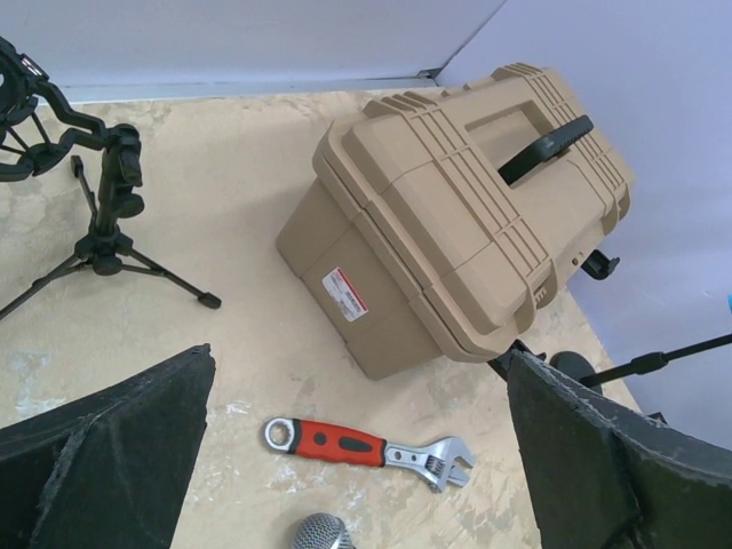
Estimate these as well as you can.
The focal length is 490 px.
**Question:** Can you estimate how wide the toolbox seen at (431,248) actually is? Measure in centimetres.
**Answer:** 24.5

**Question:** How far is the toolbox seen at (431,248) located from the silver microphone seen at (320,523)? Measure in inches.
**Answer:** 10.1

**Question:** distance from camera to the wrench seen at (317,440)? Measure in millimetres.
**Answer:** 490

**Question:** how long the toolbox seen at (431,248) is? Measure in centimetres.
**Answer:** 35.6

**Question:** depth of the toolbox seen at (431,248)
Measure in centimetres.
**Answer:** 40.7

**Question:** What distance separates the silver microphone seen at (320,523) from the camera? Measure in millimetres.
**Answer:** 426

